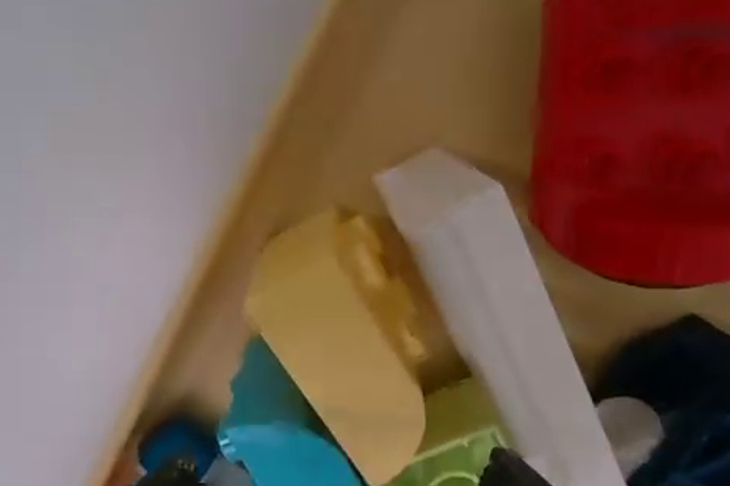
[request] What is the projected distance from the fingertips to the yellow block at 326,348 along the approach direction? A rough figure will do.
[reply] Estimated 0.02 metres.
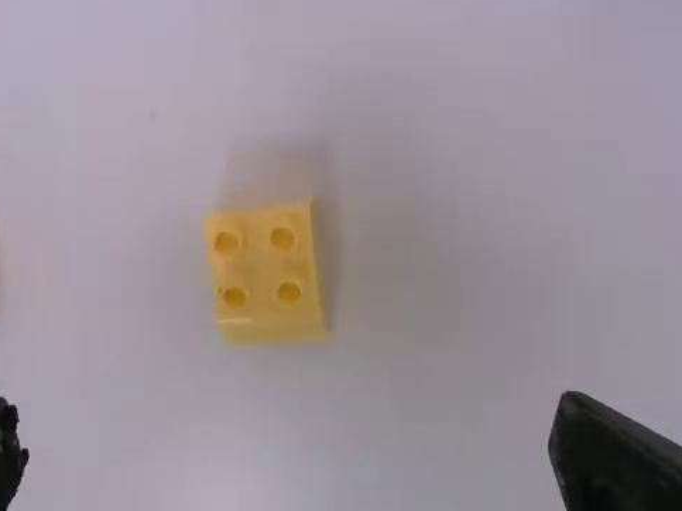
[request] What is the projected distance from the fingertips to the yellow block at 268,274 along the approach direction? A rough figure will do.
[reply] Estimated 0.07 metres.
